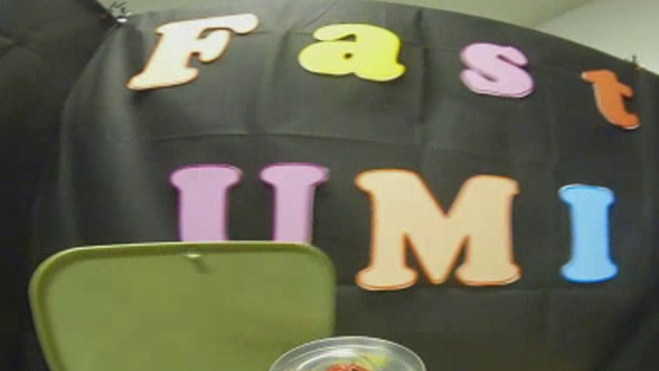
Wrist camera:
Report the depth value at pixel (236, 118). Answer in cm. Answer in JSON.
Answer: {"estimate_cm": 78.7}
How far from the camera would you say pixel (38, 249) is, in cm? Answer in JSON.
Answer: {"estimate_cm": 68.1}
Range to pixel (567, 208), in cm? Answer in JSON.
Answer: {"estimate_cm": 74.4}
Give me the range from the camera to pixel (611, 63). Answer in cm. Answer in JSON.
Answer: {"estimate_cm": 81.8}
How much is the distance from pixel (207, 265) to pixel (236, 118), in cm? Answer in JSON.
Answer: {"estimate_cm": 60.6}
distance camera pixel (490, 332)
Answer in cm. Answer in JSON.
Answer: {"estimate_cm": 70.0}
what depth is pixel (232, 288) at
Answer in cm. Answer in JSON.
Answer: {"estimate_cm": 24.6}
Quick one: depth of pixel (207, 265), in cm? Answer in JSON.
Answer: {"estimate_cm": 23.8}
